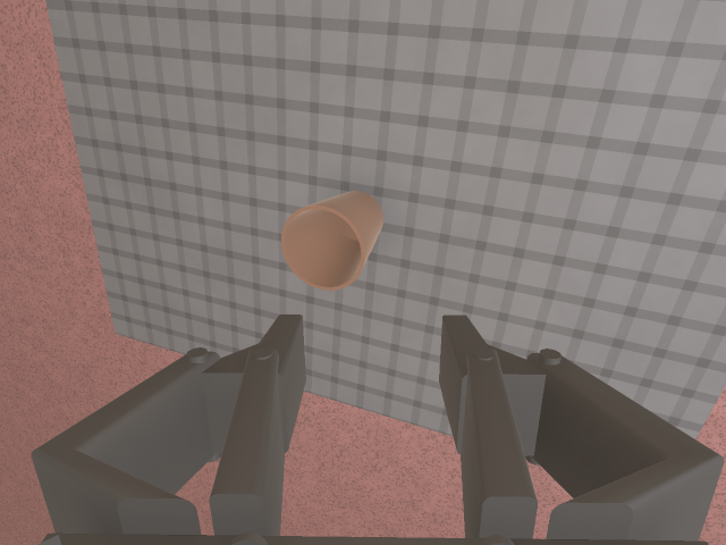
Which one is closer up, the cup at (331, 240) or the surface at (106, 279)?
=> the cup at (331, 240)
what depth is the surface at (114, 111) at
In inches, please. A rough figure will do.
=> ~19 inches
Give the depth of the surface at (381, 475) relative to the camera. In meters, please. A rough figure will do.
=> ~1.64 meters
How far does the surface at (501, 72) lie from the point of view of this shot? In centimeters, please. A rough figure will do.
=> ~35 centimeters
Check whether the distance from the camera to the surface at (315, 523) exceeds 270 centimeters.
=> no
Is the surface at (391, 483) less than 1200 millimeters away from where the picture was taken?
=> no
